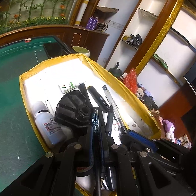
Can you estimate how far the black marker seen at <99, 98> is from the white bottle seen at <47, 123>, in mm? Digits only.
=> 118
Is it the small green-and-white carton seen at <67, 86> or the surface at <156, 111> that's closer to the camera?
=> small green-and-white carton seen at <67, 86>
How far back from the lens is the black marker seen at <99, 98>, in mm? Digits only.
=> 200
